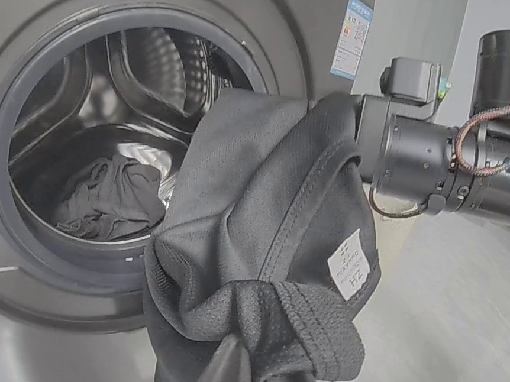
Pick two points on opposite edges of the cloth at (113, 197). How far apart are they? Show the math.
Actual size ≈ 17.1 cm
Edges: (57, 205), (157, 191)
Apparent size = √((157 - 57)² + (205 - 191)²) = 101 px
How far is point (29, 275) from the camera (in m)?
0.27
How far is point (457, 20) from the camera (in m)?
1.85
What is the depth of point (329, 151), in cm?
15.1
